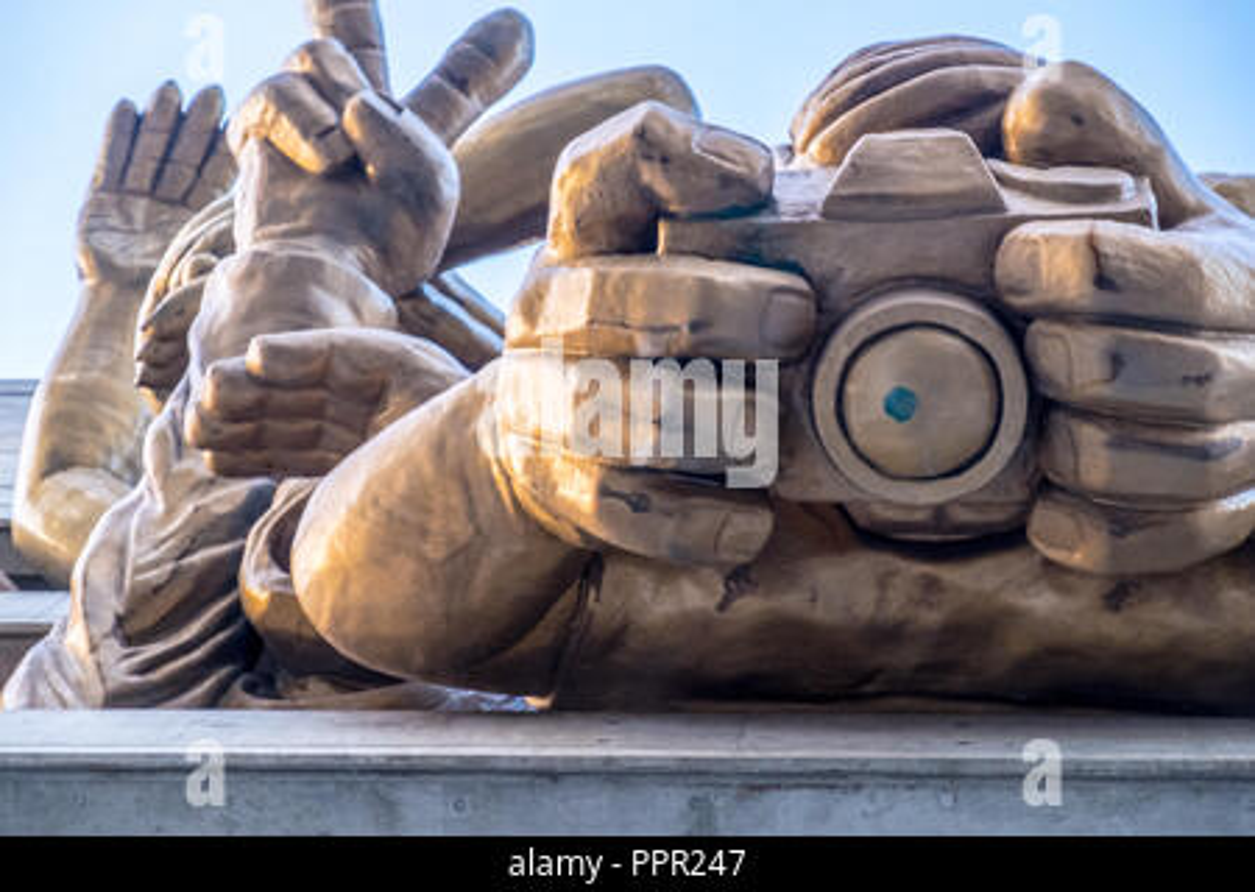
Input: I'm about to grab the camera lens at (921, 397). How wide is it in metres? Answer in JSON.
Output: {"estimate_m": 0.32}
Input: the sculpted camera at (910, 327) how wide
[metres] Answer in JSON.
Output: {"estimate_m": 0.73}
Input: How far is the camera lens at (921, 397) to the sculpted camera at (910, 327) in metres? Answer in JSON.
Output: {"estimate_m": 0.11}
